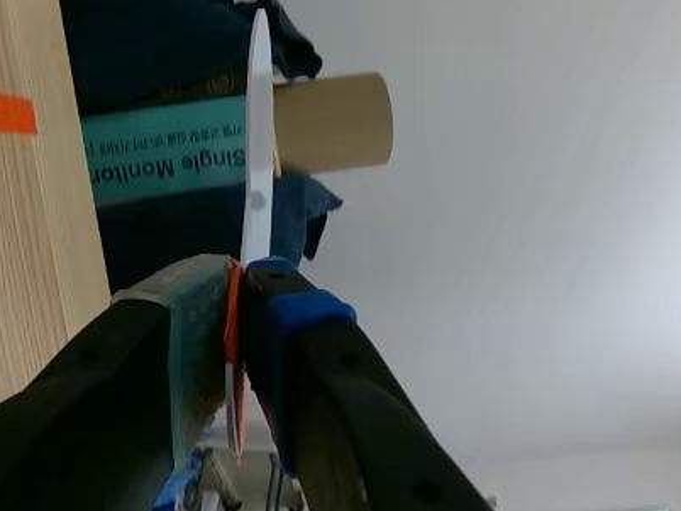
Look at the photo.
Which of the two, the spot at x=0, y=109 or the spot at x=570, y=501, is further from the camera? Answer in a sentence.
Given the spot at x=0, y=109 and the spot at x=570, y=501, the farther one from the lens is the spot at x=570, y=501.
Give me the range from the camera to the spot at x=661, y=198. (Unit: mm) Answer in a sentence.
The estimated depth of the spot at x=661, y=198 from the camera is 1228 mm.
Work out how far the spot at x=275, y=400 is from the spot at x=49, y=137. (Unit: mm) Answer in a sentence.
Measured in 3D, the distance from the spot at x=275, y=400 to the spot at x=49, y=137 is 323 mm.
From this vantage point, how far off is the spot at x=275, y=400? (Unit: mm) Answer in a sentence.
Looking through the camera, the spot at x=275, y=400 is about 103 mm away.
